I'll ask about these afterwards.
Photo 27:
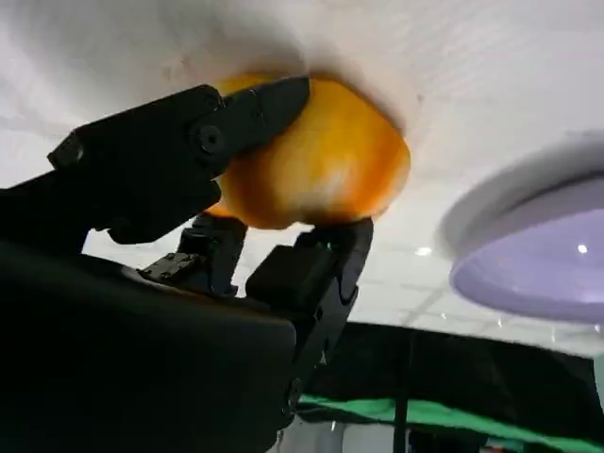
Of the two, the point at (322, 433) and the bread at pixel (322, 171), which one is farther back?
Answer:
The point at (322, 433)
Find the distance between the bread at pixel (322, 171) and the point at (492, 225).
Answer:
11.2 cm
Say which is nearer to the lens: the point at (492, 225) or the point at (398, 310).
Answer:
The point at (492, 225)
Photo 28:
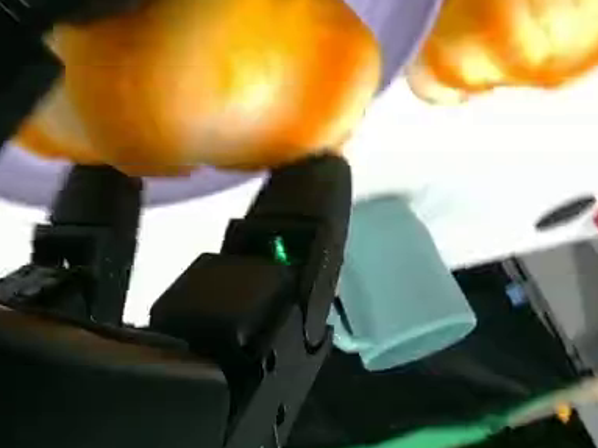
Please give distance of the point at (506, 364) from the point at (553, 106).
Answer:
72.0 cm
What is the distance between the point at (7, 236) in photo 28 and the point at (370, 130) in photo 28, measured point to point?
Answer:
20.2 cm
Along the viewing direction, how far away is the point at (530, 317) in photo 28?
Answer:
109.4 cm
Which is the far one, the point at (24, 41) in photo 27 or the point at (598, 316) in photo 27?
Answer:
The point at (598, 316) in photo 27
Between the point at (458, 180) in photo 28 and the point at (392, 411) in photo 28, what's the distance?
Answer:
56.9 cm
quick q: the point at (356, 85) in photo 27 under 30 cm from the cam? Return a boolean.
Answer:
True
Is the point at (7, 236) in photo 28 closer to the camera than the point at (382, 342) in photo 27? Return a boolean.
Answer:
True
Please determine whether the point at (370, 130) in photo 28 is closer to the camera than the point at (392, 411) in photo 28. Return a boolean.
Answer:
True
